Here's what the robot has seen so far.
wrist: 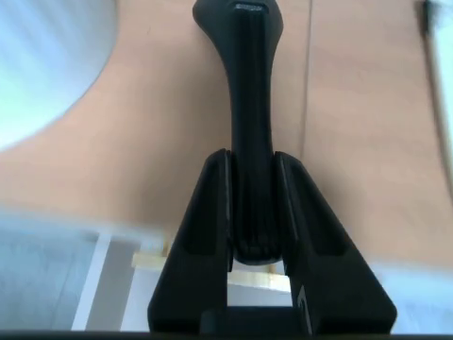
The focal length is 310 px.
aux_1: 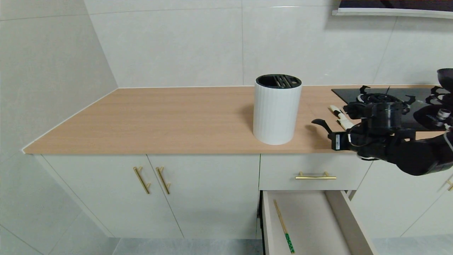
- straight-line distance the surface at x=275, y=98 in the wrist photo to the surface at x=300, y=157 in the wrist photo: 5.1cm
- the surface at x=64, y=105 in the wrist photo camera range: 19.6cm
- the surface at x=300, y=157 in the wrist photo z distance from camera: 20.5cm
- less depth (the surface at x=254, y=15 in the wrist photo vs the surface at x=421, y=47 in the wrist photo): The surface at x=254, y=15 in the wrist photo
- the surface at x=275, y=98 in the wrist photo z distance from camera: 22.6cm
